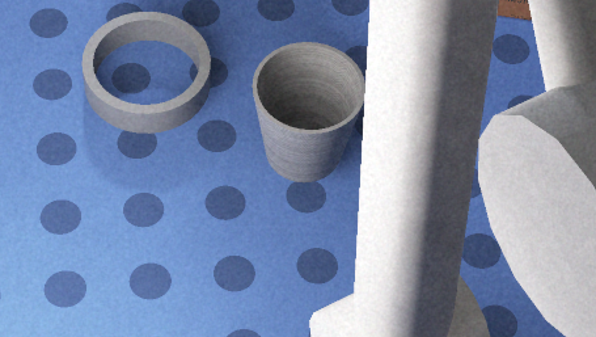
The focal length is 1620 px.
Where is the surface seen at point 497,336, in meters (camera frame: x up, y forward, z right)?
(-0.111, 1.078, 0.132)

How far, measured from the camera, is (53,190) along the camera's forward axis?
112.5 cm

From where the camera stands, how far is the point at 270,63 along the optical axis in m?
1.105

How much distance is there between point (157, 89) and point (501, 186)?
72.8 cm

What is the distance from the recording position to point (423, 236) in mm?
815

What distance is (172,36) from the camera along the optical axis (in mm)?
1191

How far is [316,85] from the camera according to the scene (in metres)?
1.136

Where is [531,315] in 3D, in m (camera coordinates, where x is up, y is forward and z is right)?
(-0.098, 1.088, 0.156)

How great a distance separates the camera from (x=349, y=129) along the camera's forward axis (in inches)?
42.94

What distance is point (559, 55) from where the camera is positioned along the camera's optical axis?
1.501 feet

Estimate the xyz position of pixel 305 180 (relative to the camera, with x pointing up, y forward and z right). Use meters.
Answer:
(-0.008, 1.135, 0.005)

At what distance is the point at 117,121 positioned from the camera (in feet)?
3.772

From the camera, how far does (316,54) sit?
43.87 inches
